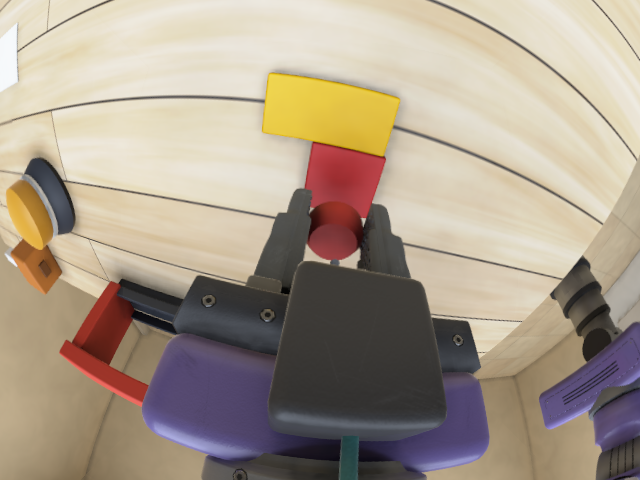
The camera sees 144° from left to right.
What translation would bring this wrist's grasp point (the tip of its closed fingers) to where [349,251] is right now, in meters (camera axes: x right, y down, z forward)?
(0.007, 0.022, -0.006)

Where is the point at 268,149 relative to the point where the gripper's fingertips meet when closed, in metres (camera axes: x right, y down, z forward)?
(-0.050, -0.054, 0.026)

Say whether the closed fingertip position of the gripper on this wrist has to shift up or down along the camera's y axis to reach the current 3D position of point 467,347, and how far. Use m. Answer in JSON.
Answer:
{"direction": "down", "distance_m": 0.051}

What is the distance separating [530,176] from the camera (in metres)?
0.167

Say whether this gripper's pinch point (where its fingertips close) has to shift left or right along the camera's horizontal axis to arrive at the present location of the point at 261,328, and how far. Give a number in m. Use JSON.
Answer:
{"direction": "left", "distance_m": 0.027}

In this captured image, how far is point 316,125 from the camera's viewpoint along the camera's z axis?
162 mm

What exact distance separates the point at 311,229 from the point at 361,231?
0.029 metres

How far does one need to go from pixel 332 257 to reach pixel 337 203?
0.109 feet

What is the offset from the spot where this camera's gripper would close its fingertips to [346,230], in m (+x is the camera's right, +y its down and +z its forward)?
(0.004, 0.010, -0.015)

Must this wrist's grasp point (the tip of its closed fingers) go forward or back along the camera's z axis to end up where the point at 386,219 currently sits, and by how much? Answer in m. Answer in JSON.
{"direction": "back", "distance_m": 0.021}

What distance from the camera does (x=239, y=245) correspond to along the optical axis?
0.815 ft

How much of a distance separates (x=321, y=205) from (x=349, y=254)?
0.034m

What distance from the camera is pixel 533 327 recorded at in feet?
5.296

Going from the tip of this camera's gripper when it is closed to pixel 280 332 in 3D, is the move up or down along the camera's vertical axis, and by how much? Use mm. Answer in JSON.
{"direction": "down", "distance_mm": 40}

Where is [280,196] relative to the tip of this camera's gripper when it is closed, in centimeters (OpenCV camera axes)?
(-4.4, -2.1, 5.2)

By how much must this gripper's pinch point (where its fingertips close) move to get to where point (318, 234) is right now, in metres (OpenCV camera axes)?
(-0.012, 0.012, -0.012)

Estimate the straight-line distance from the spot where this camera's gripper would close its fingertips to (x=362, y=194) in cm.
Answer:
4.6

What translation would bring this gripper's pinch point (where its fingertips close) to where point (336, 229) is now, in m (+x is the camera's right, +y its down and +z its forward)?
(-0.002, 0.010, -0.015)

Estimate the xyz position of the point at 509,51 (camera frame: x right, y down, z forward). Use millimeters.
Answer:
(136, -135, 110)

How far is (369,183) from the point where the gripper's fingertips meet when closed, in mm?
47
